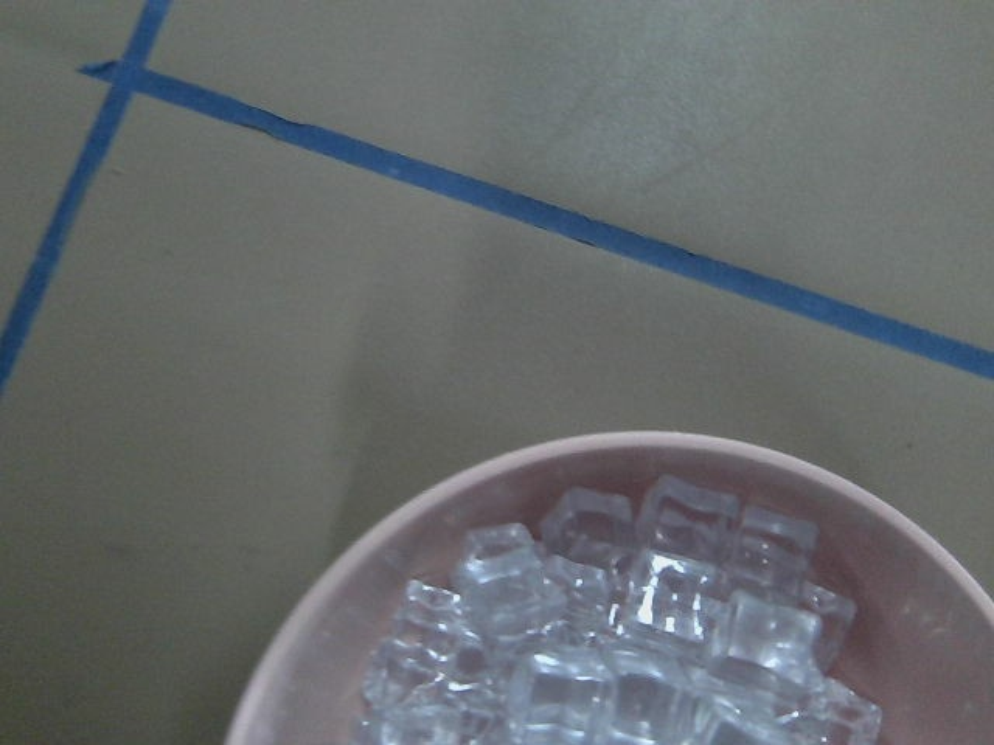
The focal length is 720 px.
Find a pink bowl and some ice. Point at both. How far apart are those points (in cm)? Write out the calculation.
Pink bowl: pixel (920, 651), depth ≈ 19.3 cm
Ice: pixel (685, 519), depth ≈ 21.2 cm
Offset across the image ≈ 6.6 cm
Depth offset = 21.2 − 19.3 = 1.9 cm
Distance = √(offset across the image² + depth offset²) = √(6.6² + 1.9²) = 6.9 cm
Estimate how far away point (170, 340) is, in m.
0.275
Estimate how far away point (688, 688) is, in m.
0.204
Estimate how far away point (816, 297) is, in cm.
27.4
